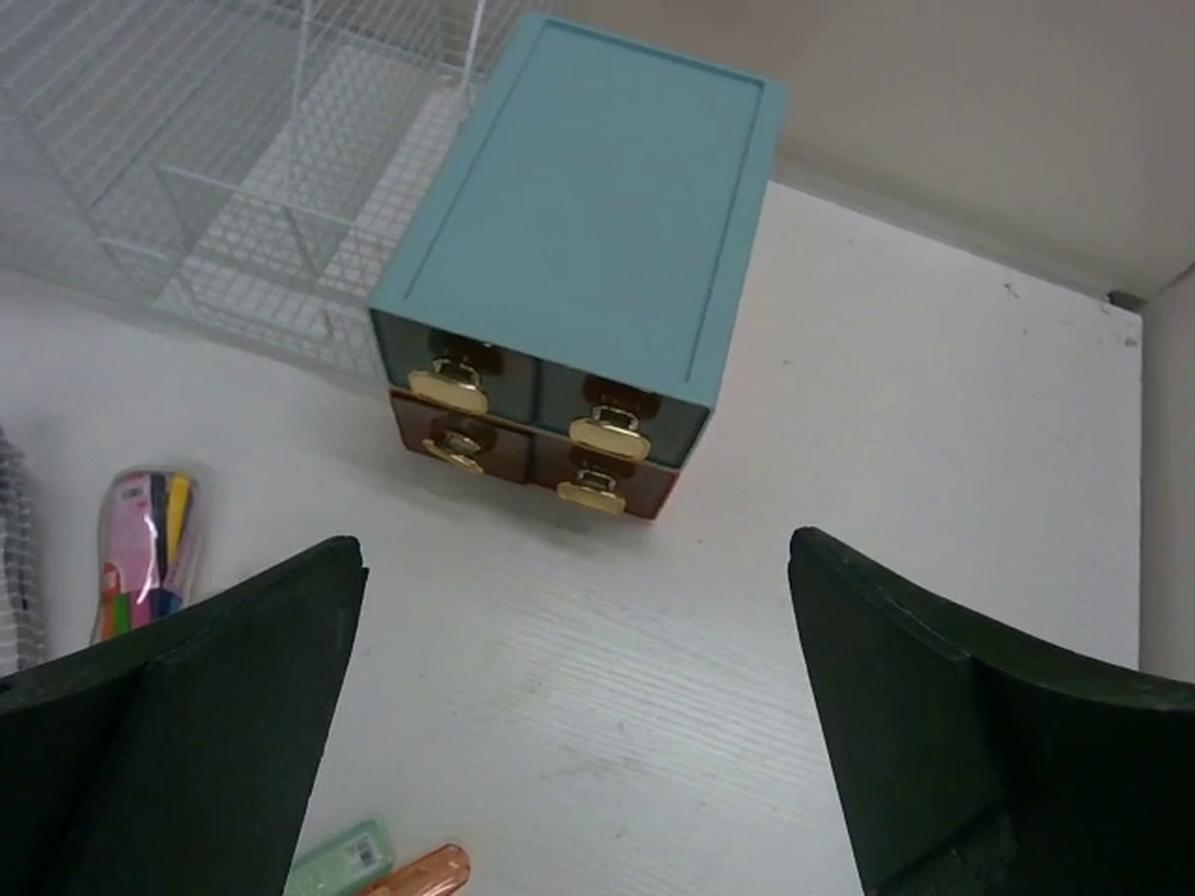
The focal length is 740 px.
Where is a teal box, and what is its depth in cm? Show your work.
Pixel: (557, 290)
Endpoints: (429, 193), (741, 281)
Size in the image = √((741 - 429)² + (281 - 193)²) = 324 px
True size ≈ 15.9 cm
Distance = focal length · true size / size in the image = 740 · 15.9 / 324 = 36.3 cm
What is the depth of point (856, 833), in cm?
11.4
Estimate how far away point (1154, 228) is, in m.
0.558
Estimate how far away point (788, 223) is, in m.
0.586
